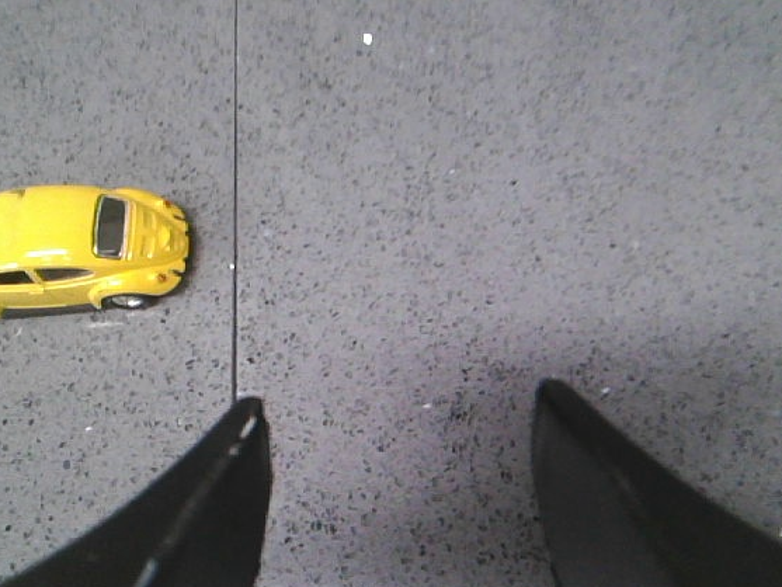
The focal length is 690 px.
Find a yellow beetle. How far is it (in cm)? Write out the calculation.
Position in the image: (59, 246)
Edge pixels: (61, 185), (71, 306)
Size in the image = √((71 - 61)² + (306 - 185)²) = 121 px
Real size ≈ 4.7 cm
Distance from the camera = focal length × real size / size in the image = 690 × 4.7 / 121 = 26.8 cm
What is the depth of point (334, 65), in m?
0.33
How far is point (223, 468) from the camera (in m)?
0.09
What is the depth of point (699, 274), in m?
0.27
